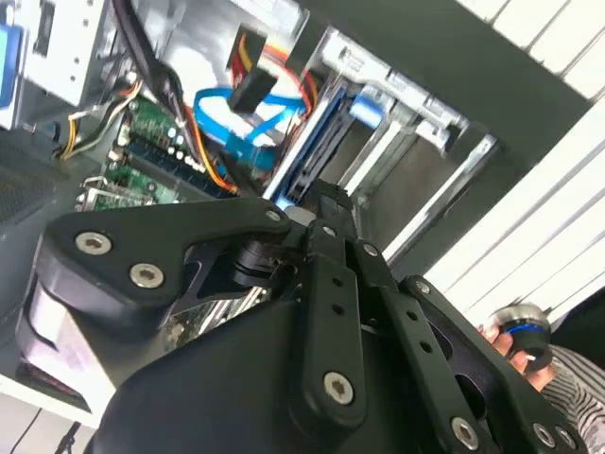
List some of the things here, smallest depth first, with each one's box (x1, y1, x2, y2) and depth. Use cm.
1. blue flat cable: [194, 87, 305, 172]; 17.2 cm
2. green circuit board: [127, 96, 188, 152]; 35.8 cm
3. green circuit board: [95, 163, 179, 211]; 39.6 cm

